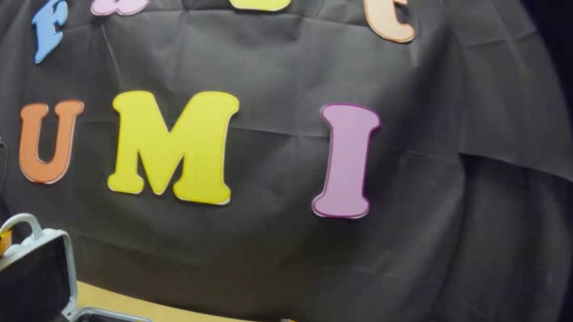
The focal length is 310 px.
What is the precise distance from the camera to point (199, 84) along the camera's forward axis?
81.6 centimetres

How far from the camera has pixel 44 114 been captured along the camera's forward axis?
0.853 metres

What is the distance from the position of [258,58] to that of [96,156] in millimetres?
586

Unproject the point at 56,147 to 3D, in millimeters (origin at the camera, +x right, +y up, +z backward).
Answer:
(-751, 93, -844)

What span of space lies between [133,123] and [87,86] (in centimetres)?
26.1

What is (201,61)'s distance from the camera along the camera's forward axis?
826 millimetres

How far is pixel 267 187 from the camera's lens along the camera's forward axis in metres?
0.779

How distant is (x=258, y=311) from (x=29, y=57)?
1377 millimetres

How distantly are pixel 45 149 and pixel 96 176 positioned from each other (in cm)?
26.9

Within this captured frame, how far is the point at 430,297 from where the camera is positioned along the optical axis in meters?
0.829

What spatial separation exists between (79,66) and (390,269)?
1.231m

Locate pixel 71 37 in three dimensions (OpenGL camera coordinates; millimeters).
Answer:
(-722, 580, -876)

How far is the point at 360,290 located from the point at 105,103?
998 millimetres

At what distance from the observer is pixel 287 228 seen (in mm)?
782

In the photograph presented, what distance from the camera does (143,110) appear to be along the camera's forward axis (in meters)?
0.824

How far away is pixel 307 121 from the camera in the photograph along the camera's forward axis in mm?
796

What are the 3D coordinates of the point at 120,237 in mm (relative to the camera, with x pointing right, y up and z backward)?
(-494, -249, -809)

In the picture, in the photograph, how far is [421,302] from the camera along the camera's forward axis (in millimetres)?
825
